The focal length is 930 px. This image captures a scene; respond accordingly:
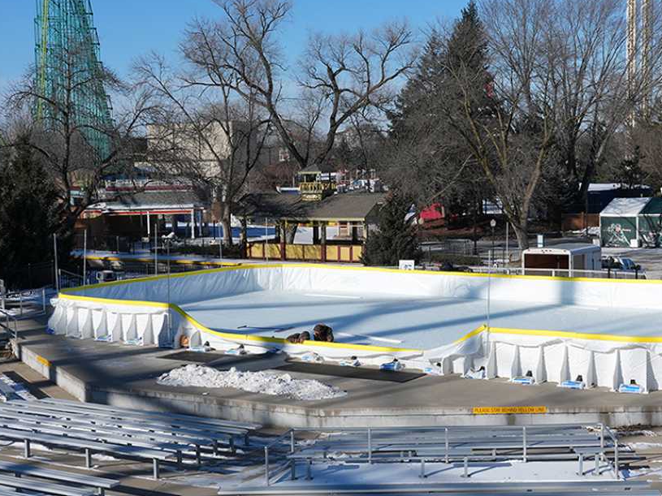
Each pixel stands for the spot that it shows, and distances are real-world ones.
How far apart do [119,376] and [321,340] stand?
4.97 m

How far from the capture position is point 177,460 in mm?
14132

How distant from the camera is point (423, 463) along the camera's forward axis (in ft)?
45.2

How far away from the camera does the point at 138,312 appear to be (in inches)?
1000

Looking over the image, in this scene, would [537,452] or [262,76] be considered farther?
[262,76]

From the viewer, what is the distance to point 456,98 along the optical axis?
57.2 metres

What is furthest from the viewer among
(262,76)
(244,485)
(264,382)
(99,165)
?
(262,76)

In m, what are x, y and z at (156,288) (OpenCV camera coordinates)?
(-5.99, 1.40, 31.76)

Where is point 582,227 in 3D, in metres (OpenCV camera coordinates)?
(17.92, -1.43, 66.30)

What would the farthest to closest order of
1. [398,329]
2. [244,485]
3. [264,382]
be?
1. [398,329]
2. [264,382]
3. [244,485]

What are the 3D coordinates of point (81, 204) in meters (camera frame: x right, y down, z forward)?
(-12.47, -2.15, 46.36)

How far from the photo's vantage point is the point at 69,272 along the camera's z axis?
3957 cm

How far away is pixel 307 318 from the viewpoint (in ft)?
91.9

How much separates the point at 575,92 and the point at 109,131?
3045 cm

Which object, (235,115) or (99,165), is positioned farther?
(235,115)

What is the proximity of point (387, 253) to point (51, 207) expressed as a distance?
601 inches

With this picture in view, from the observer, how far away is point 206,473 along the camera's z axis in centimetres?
1386

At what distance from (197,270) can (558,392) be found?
19187 mm

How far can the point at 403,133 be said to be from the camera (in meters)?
65.2

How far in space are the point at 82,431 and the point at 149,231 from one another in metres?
46.3

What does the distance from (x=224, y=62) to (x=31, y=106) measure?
46.4ft

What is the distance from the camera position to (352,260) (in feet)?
153
